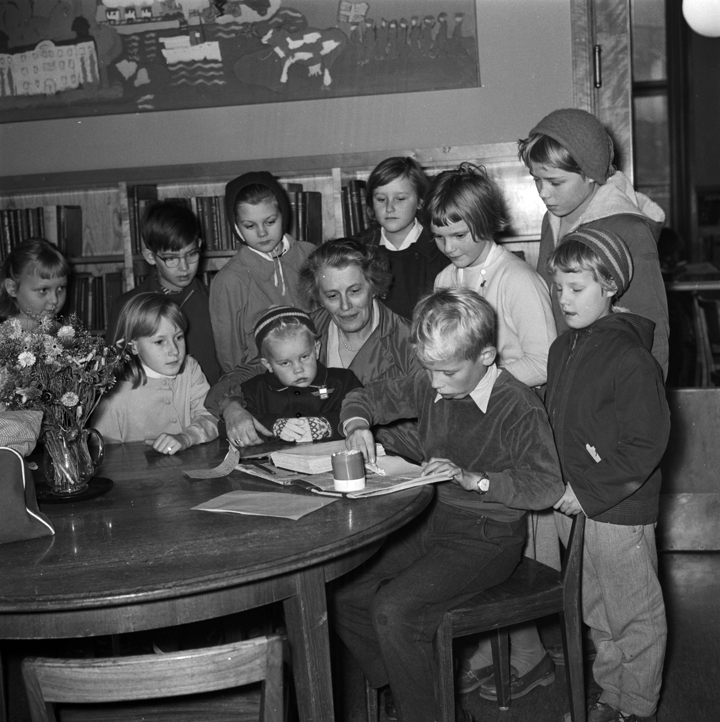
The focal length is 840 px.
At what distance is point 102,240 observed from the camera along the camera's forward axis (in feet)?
15.8

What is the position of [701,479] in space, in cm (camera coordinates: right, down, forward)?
(158, 55, 386)

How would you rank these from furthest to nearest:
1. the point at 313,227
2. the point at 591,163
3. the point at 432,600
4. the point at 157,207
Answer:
the point at 313,227 → the point at 157,207 → the point at 591,163 → the point at 432,600

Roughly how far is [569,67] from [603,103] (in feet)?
1.00

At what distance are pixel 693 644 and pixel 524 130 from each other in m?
2.65

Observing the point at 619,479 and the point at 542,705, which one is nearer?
the point at 619,479

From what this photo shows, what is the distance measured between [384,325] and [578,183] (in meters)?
0.75

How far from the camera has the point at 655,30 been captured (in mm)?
3955

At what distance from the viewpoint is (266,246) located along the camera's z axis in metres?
3.30

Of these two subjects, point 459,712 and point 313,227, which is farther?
point 313,227

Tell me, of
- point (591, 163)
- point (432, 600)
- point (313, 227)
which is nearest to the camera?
point (432, 600)

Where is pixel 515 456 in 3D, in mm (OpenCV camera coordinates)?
(386, 236, 2068)

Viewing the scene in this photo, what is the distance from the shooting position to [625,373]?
2.09 metres

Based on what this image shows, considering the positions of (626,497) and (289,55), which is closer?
(626,497)

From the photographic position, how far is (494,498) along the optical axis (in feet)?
6.43

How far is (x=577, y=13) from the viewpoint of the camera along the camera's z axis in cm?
416

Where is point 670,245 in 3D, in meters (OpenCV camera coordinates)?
(1.49, -0.55, 4.01)

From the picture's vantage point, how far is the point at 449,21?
4.36 metres

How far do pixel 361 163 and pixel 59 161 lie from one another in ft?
5.77

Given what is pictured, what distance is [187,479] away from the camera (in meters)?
2.13

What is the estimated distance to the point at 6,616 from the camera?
1480 mm

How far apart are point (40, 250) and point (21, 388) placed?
6.01 ft

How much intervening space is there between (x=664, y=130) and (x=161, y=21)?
8.87 feet
